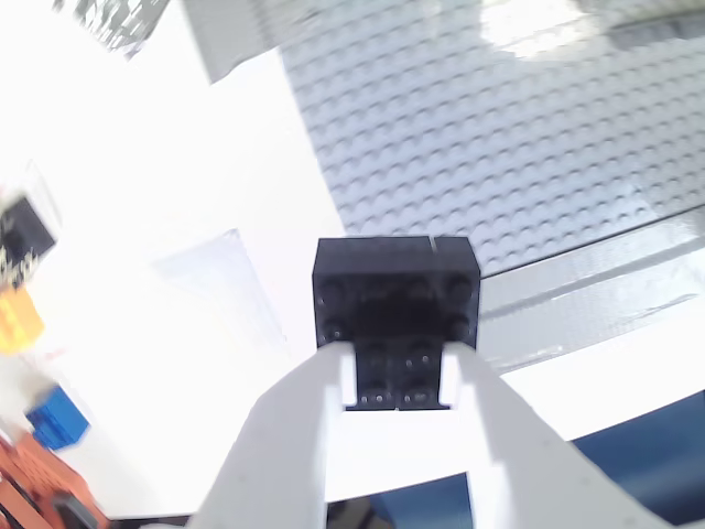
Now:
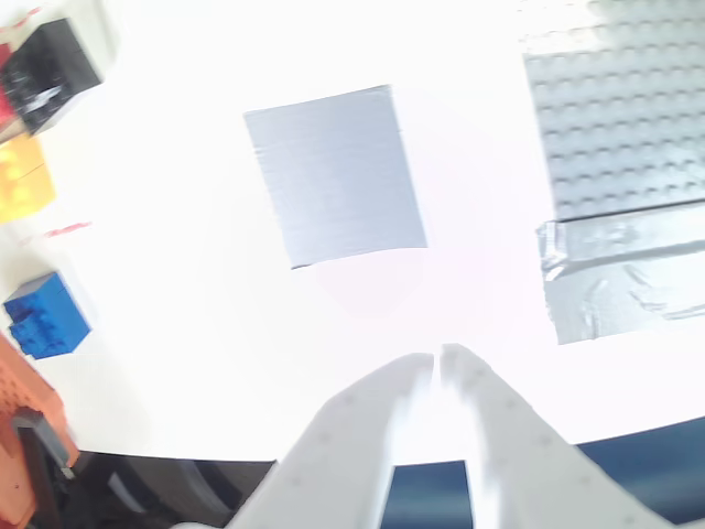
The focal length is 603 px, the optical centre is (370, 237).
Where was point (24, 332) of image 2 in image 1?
[44, 429]
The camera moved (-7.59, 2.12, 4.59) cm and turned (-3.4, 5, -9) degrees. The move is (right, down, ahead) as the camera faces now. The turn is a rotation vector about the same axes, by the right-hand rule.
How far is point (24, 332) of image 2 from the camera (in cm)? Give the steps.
Match in image 1: (44, 429)
Lens distortion: too large to triangulate
Depth ≈ 24.4 cm
